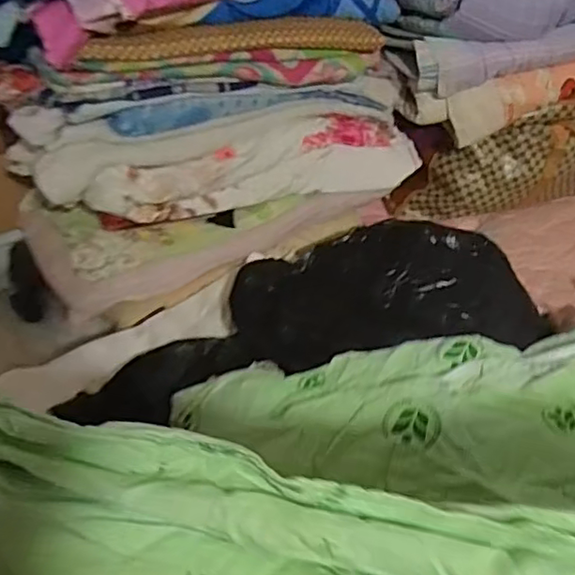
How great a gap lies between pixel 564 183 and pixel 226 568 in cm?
125.4

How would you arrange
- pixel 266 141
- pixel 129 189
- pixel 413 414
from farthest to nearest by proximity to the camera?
pixel 266 141
pixel 129 189
pixel 413 414

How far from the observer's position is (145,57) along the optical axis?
91.1 centimetres

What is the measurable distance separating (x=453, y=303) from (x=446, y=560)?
65.1cm

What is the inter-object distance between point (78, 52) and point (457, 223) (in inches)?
33.32

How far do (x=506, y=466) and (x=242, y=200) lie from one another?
64.2 centimetres

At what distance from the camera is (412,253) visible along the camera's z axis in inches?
37.95

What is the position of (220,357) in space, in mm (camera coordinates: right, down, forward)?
(-87, 111, 965)

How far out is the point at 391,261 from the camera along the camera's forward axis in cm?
96.3

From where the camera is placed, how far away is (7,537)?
34.8cm

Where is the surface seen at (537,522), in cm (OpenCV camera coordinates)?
(13.3, 12.5, 28.7)

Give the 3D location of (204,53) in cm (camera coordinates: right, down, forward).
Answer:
(-10.2, -33.8, 93.6)

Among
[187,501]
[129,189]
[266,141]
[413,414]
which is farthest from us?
[266,141]

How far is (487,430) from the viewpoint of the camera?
2.315 feet

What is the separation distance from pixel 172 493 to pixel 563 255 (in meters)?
1.246

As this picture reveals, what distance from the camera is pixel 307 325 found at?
0.931 m

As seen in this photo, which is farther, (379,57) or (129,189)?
(379,57)

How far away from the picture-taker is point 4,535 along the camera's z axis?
348mm

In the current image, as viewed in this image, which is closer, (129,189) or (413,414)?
(413,414)

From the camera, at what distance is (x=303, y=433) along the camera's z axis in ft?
2.475

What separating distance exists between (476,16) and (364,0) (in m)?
0.195

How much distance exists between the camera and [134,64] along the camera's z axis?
91.0 cm

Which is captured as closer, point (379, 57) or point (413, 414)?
point (413, 414)
